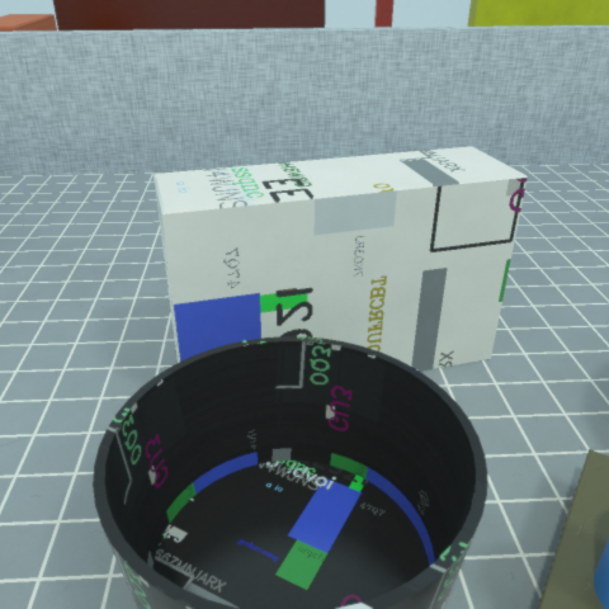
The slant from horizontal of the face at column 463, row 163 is 0 degrees.
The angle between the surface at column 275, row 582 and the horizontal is 0 degrees.
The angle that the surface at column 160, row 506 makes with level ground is 84 degrees.
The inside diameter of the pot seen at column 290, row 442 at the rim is 4in.
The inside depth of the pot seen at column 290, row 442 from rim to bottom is 2in.
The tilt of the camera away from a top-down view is 59 degrees.
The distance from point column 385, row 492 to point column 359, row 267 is 3in.
